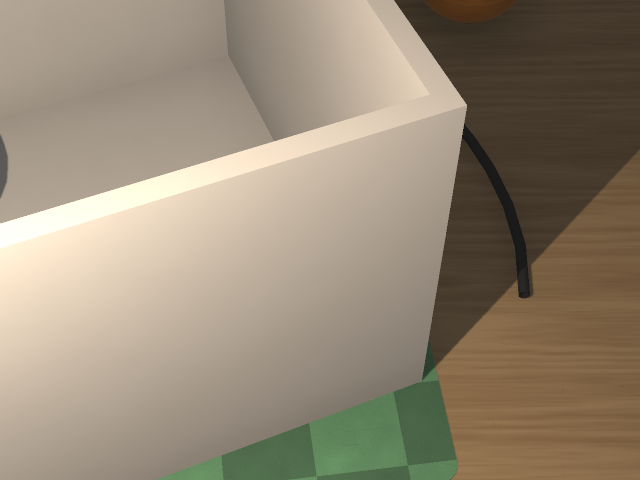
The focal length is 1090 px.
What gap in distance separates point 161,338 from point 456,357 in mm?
209

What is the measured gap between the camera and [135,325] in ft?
1.522

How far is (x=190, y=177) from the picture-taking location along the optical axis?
0.416m

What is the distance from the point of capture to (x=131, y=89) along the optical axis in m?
0.749

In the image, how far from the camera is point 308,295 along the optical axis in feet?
1.642

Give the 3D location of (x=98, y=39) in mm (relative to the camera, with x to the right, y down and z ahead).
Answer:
(-145, -131, 715)

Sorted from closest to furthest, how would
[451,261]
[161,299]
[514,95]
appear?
[161,299] → [451,261] → [514,95]

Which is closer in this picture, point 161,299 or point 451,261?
point 161,299

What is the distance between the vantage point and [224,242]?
0.445 metres

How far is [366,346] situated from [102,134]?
266 millimetres

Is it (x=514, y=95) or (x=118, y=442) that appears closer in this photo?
(x=118, y=442)

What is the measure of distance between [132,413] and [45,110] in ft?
0.964

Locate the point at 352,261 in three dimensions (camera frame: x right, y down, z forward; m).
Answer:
(0.015, 0.010, 0.494)

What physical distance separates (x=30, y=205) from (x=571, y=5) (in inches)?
16.51

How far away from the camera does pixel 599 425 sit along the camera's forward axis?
60.0 cm

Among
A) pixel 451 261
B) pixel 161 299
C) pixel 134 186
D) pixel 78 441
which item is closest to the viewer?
pixel 134 186

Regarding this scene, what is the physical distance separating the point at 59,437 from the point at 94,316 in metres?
0.089

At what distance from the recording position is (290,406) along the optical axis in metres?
0.575

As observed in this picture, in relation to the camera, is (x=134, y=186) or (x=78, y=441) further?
(x=78, y=441)

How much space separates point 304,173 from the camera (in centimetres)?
43.2

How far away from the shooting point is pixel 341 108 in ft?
1.842

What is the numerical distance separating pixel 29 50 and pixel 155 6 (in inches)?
3.37

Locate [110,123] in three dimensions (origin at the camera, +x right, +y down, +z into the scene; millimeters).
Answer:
(-140, -78, 730)
